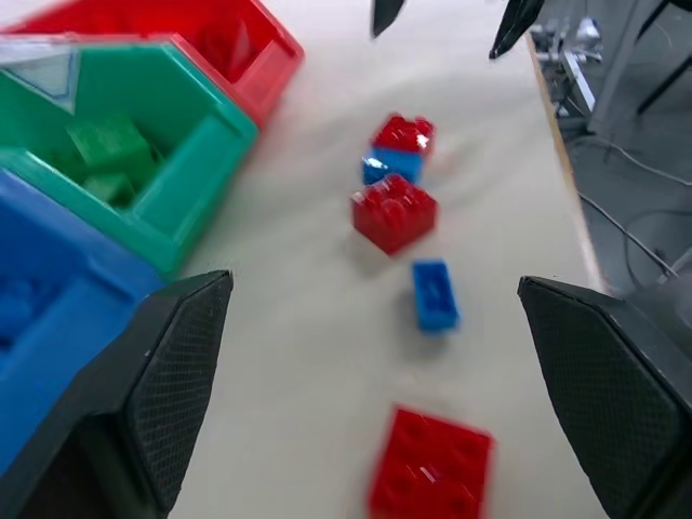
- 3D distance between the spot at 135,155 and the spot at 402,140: 14.5 centimetres
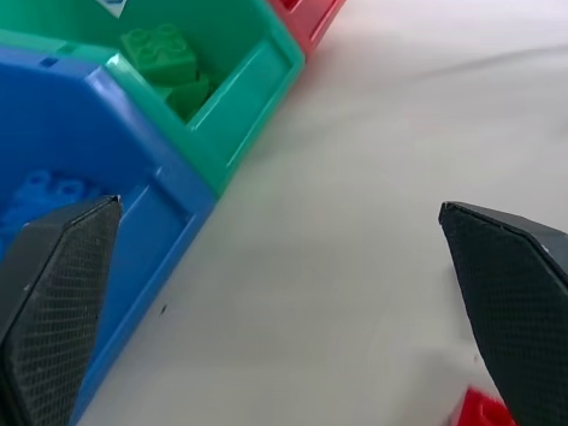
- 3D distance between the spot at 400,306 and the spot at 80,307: 13.1 centimetres
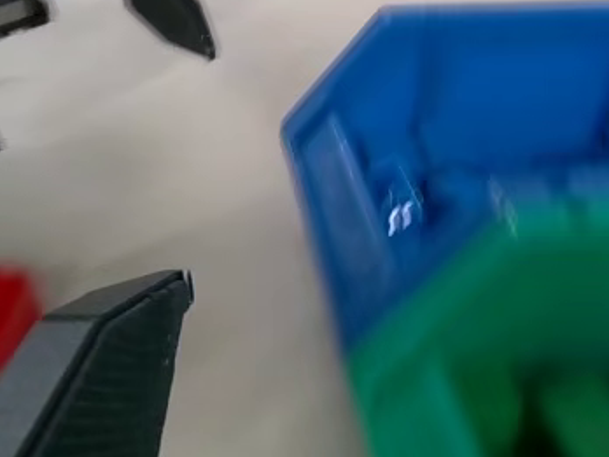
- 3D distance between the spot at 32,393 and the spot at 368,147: 21.3 centimetres
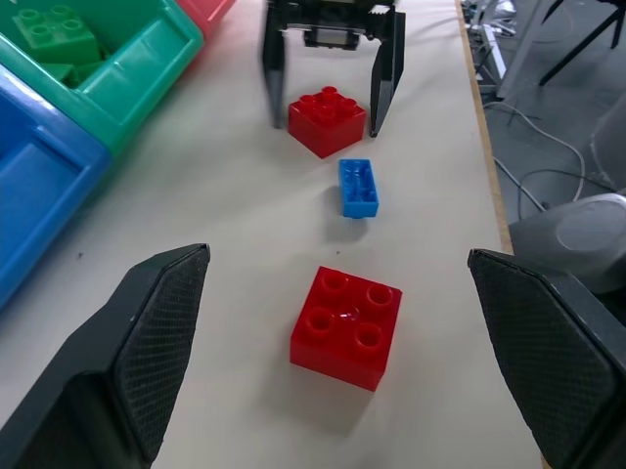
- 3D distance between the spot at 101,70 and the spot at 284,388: 16.4 centimetres
